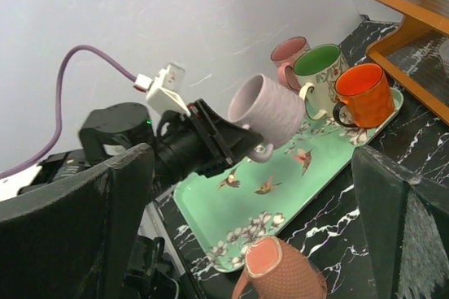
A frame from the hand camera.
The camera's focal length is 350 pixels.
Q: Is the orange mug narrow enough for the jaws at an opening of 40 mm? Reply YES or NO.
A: NO.
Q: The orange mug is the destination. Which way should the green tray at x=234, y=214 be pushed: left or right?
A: Right.
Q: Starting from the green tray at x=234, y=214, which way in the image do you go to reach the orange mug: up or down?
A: Up.
